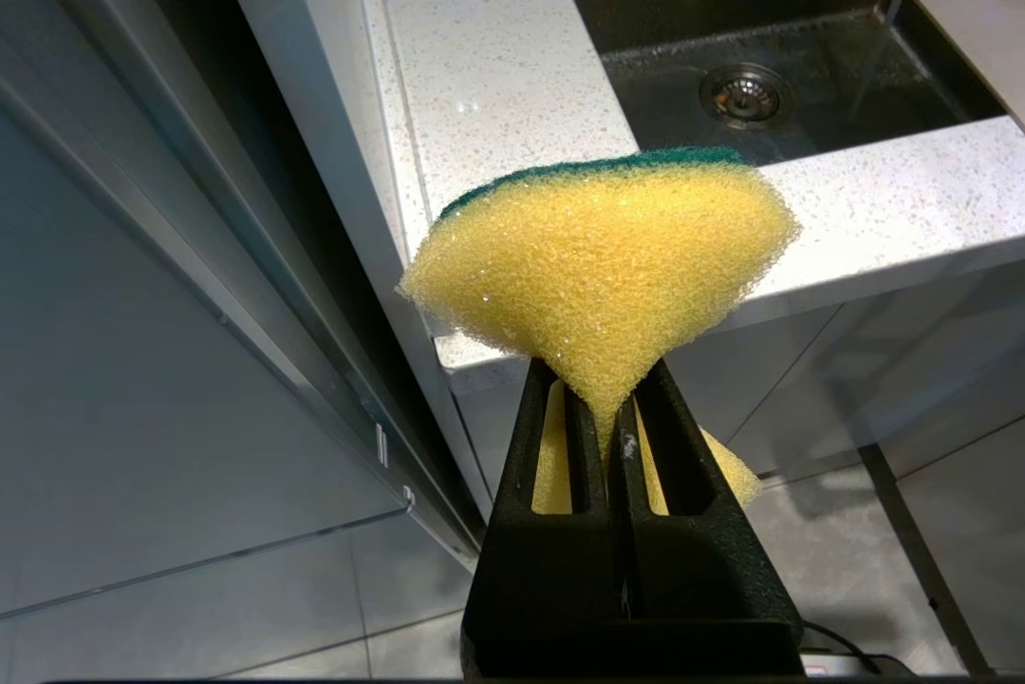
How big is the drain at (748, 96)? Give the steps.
True size ≈ 11.3 cm
Endpoints: (699, 96), (792, 96)
Apparent size = 792 - 699 = 93 px
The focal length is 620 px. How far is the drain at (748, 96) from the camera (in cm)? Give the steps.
Distance = focal length * true size / apparent size = 620 * 11.3 / 93 = 75.3 cm
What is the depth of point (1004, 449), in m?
0.804
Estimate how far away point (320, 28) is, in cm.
18.2
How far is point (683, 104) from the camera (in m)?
0.736
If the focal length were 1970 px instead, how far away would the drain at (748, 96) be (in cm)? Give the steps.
Distance = focal length * true size / apparent size = 1970 * 11.3 / 93 = 239.4 cm
